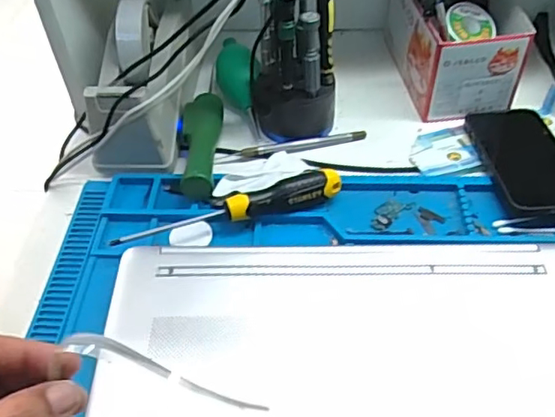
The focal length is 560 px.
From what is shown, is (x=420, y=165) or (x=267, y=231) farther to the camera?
(x=420, y=165)

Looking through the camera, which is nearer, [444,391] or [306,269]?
[444,391]

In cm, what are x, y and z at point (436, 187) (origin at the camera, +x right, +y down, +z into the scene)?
(14.9, -2.0, 52.6)

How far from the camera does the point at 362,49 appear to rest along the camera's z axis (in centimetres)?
70.2

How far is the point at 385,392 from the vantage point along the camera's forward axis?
37.1cm

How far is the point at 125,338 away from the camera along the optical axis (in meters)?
0.40

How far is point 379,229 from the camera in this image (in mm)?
496

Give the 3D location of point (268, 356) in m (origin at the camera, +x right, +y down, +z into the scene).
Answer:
(-0.007, 0.106, 0.404)

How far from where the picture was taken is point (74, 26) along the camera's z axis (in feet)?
1.84

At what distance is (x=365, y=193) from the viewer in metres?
0.53

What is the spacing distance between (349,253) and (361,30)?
1.218 ft

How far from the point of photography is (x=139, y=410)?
37.7 cm

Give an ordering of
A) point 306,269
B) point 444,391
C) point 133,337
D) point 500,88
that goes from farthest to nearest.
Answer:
1. point 500,88
2. point 306,269
3. point 133,337
4. point 444,391

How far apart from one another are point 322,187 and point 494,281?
0.16 meters

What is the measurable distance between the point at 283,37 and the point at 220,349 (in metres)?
0.28

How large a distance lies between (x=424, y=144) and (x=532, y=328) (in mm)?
238

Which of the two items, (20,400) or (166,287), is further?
(166,287)

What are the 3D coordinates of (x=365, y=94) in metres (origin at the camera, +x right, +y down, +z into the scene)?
(0.101, -0.131, 0.642)

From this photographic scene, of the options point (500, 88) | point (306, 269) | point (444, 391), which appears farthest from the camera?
point (500, 88)

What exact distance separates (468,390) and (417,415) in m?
0.04

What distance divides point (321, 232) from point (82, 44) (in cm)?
31.3

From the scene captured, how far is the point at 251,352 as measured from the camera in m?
0.41

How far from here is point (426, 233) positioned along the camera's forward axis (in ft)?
1.62
